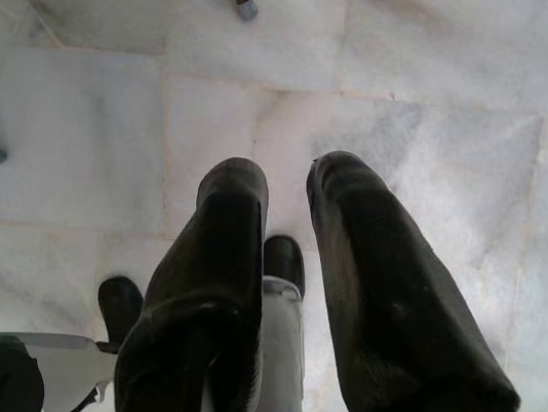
<question>What depth would a depth sensor at the camera report for point x=282, y=146?</question>
<answer>66.0 cm.</answer>
<question>the depth at point x=239, y=137?</question>
<answer>66.2 cm.</answer>
<question>Point x=492, y=144 is how far from the camera?</question>
<answer>64.8 cm.</answer>
<question>Estimate depth: point x=393, y=53.</question>
<answer>64.8 cm.</answer>
<question>How far is point x=262, y=115 to point x=282, y=146?</question>
<answer>5.9 cm.</answer>
<question>Please report the distance between the lens and point x=8, y=219.</question>
<answer>68.6 cm.</answer>
<question>Can you measure point x=393, y=53 to point x=8, y=219?</question>
<answer>68.4 cm.</answer>
